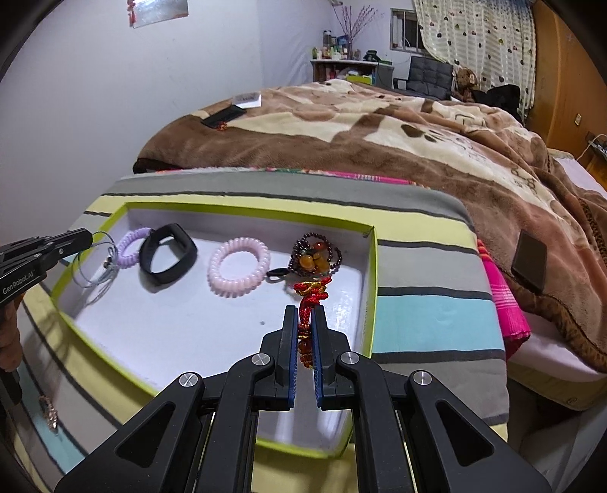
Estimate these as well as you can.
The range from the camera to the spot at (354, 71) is 1.736 m.
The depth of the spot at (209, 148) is 0.533 m.
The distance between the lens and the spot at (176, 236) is 0.189 m.
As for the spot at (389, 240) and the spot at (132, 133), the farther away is the spot at (132, 133).
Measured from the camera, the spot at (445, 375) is 0.112 m away.
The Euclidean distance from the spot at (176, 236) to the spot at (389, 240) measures 0.191 m.
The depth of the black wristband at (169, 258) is 0.192 m.
